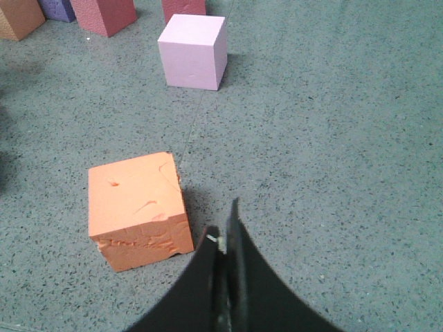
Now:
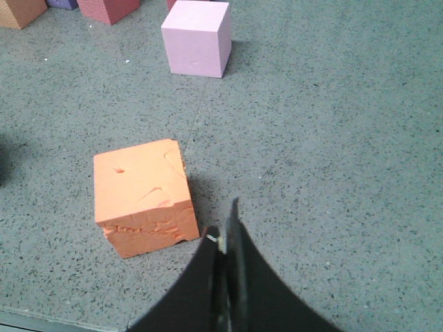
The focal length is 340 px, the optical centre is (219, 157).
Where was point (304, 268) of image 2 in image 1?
[298, 282]
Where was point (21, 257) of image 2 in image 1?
[13, 271]
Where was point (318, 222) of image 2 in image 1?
[313, 235]
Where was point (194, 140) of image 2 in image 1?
[190, 152]
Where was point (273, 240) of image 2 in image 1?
[268, 253]
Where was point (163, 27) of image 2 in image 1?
[160, 40]
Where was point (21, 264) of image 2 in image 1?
[13, 278]
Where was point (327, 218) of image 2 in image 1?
[322, 231]
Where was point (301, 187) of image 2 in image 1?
[295, 199]
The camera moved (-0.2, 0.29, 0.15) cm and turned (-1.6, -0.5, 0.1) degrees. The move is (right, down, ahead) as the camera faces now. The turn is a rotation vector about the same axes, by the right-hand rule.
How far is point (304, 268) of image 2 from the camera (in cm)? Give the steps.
Match in image 1: (298, 282)
Lens distortion: small
With the camera's turn undone = (298, 282) rotated by (1.6, 0.5, -0.1) degrees = (301, 271)
Shift in x = 301 - 304 = -3 px, too small to triangulate
Estimated depth ≈ 25.4 cm
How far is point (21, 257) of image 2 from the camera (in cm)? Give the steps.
Match in image 1: (13, 271)
Lens distortion: small
With the camera's turn undone = (13, 271) rotated by (1.6, 0.5, -0.1) degrees = (19, 260)
Shift in y = 260 - 257 = 3 px, too small to triangulate
Estimated depth ≈ 27.4 cm
